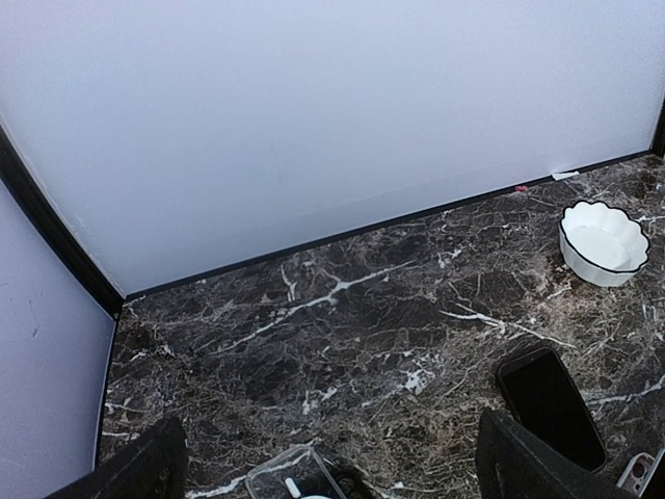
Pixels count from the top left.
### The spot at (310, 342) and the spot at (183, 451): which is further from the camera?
the spot at (310, 342)

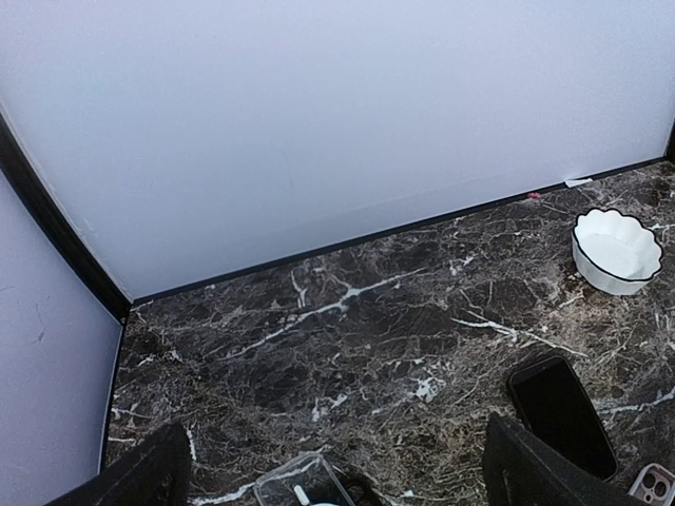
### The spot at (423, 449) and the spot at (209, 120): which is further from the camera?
the spot at (209, 120)

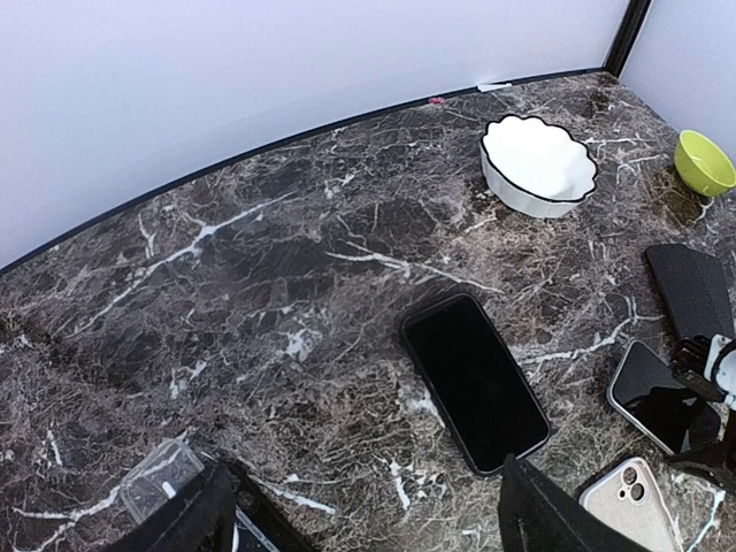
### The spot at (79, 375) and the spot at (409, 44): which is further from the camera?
the spot at (409, 44)

